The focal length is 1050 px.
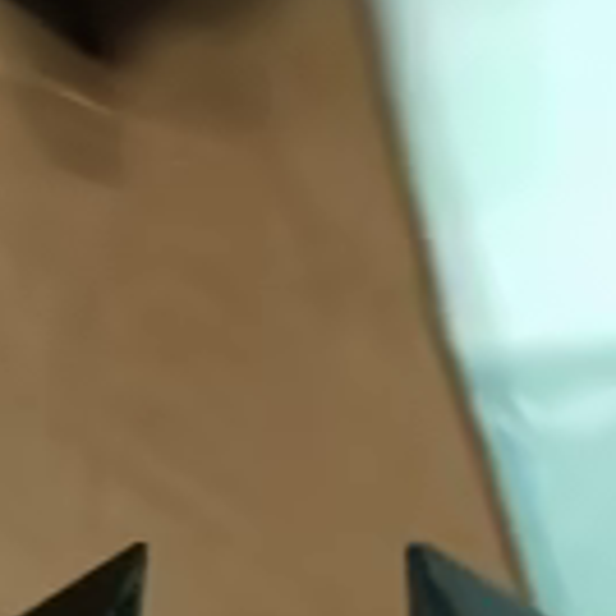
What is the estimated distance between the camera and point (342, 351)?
0.32 metres

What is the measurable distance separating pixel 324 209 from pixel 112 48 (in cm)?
8.8

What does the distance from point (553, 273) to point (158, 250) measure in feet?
0.44

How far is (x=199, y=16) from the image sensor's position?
31.4 cm

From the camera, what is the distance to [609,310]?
0.27 meters

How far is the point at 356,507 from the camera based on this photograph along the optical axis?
33.0cm

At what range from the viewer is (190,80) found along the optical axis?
1.056ft

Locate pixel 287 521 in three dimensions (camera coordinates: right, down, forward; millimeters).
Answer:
(-7, 70, 342)

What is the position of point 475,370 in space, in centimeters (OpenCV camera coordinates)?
(4.7, 1.8, 29.7)

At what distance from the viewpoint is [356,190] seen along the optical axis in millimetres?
302

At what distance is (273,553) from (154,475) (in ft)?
0.17

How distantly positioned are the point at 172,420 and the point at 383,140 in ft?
0.41

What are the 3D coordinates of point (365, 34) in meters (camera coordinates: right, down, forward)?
(0.015, -0.073, 0.288)

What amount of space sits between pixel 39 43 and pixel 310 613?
20.8 centimetres

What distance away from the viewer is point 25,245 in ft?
1.23

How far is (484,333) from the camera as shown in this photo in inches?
11.51

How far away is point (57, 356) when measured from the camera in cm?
37.5

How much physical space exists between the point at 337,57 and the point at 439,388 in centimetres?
9.7
